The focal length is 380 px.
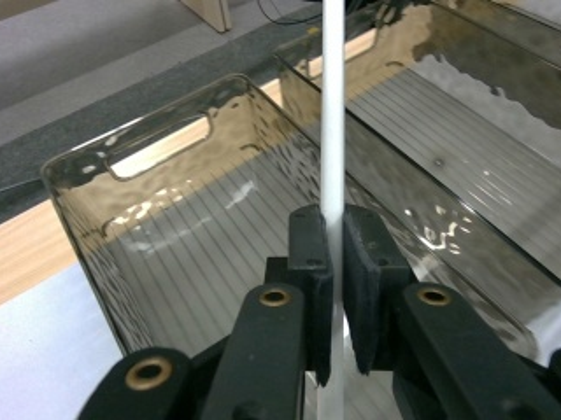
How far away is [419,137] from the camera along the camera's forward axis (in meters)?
0.337

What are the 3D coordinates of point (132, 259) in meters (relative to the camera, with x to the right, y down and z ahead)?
(-0.111, 0.038, 0.292)

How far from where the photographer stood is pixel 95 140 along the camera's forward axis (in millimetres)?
261

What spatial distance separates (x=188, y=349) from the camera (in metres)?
0.249

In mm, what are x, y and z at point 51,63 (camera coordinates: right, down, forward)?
(-956, -613, 1632)

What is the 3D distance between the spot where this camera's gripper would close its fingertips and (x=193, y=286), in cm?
18.4

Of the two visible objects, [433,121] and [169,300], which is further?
[433,121]

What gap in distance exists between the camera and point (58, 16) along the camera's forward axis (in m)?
1.840

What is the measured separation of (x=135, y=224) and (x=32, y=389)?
0.417 ft

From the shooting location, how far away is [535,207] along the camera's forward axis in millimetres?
286

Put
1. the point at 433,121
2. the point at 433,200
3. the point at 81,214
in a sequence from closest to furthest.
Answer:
the point at 433,200 → the point at 81,214 → the point at 433,121

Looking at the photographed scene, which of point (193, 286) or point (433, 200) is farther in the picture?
point (193, 286)

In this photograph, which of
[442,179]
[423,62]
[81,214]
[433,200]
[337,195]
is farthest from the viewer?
[423,62]

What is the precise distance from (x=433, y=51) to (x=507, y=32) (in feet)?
0.205

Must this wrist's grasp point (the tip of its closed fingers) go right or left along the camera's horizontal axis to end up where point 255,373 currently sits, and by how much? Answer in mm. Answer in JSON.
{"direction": "left", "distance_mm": 19}

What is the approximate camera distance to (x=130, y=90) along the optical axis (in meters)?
1.498

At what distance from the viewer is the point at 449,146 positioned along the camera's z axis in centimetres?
32.9

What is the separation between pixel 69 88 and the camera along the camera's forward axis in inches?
60.35

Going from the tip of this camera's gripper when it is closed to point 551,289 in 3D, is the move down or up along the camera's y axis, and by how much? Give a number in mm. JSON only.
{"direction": "down", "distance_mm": 32}

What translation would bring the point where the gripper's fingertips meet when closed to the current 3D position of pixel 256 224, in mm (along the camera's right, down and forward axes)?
(-33, 4, 186)

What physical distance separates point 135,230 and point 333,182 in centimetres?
24.6

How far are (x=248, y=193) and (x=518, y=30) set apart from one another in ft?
0.884

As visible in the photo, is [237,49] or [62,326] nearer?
[62,326]

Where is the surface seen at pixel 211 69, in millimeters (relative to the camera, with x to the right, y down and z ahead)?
(-276, -566, 1538)

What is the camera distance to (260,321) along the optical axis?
0.200 feet

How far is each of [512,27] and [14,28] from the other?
7.089 ft

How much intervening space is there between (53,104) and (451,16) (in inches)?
61.44
